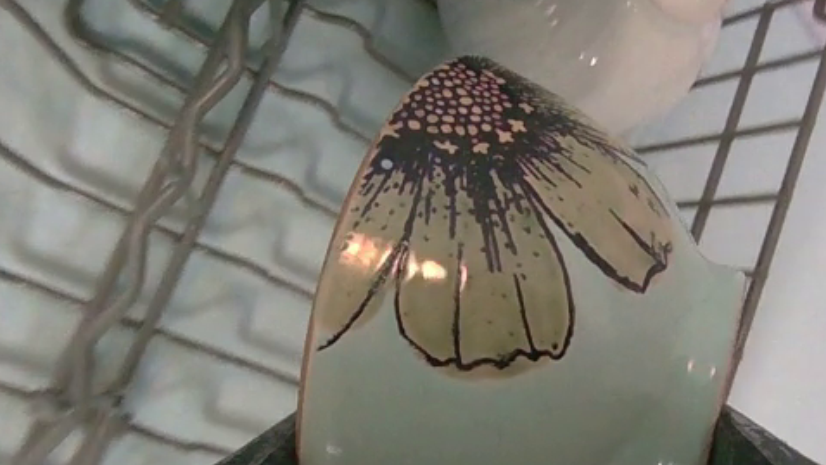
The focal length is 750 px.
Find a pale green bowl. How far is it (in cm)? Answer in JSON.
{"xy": [517, 369], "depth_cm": 11.7}
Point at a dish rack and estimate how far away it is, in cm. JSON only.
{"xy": [109, 92], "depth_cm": 21.7}
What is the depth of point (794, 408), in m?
0.439
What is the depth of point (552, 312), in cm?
11.7
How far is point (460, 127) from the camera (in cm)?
12.2
